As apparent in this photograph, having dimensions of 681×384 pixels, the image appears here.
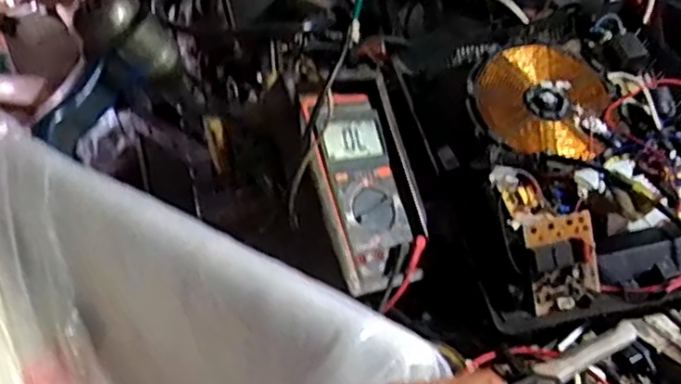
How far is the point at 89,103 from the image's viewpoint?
561 millimetres

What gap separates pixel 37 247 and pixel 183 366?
0.148 meters

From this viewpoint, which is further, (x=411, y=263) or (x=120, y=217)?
(x=411, y=263)

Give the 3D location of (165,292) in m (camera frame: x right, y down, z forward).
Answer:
(-0.114, 0.066, 0.426)

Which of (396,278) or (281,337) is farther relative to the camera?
(396,278)

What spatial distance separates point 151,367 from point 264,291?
0.363ft

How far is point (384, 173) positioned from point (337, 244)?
0.311ft

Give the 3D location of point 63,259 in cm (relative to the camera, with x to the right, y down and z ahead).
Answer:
(-19.5, 4.8, 46.6)

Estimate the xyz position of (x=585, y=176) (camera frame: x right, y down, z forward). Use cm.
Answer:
(21.3, -1.3, 54.7)

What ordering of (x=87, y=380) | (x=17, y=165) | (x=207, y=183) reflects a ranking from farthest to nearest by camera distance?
1. (x=207, y=183)
2. (x=17, y=165)
3. (x=87, y=380)

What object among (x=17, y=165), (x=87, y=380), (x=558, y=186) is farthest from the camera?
(x=558, y=186)

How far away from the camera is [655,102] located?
25.28 inches

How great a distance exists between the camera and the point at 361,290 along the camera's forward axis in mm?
529

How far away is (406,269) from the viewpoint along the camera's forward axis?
22.04 inches

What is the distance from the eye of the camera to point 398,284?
0.549 m

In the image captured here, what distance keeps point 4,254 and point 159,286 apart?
133 mm

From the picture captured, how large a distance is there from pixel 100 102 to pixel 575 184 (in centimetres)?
41.9

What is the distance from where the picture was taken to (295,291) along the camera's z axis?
15.15 inches

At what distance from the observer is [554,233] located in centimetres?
51.6

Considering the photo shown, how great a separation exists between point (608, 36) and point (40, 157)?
592mm

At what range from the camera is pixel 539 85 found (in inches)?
25.44

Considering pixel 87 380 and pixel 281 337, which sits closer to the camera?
pixel 281 337

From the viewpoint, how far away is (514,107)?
25.09 inches
